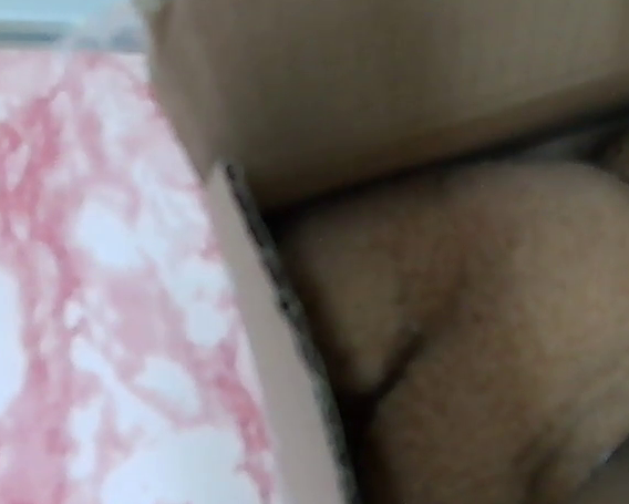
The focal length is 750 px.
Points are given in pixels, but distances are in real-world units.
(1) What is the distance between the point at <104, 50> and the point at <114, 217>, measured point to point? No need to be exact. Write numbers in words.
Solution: six inches
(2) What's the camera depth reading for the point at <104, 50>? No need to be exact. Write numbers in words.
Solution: nineteen inches
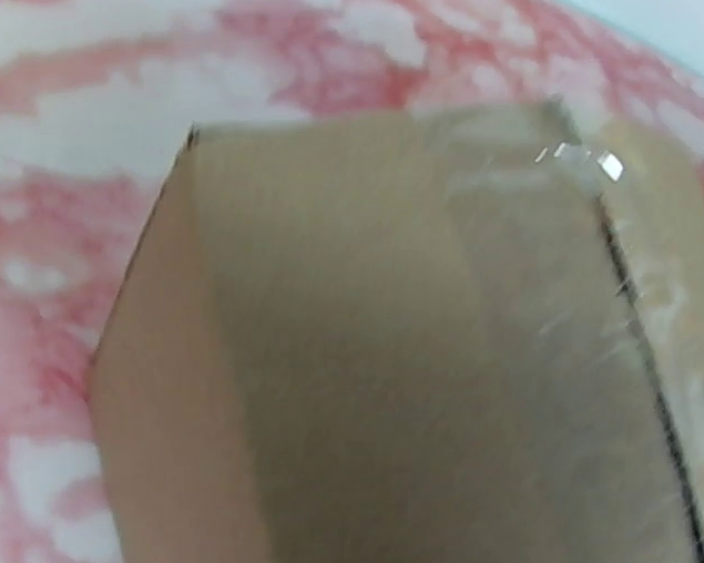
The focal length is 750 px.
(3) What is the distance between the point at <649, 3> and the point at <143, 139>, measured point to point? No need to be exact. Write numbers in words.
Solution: fifteen inches
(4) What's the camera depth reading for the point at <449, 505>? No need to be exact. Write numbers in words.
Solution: four inches
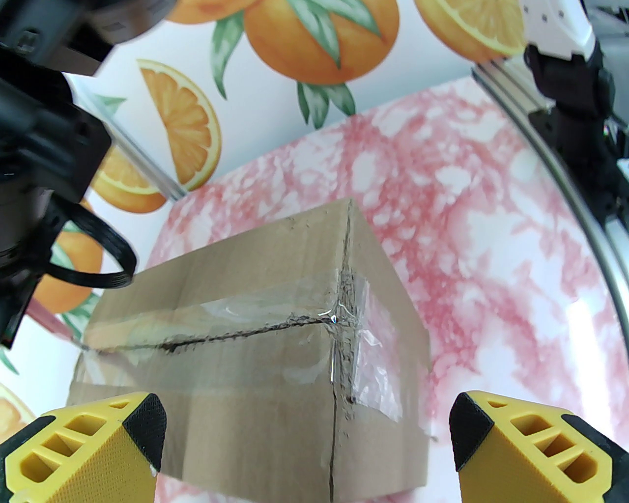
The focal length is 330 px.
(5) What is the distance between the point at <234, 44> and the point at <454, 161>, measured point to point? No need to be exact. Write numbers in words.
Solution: seventeen inches
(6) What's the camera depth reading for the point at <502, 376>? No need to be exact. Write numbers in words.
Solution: eight inches
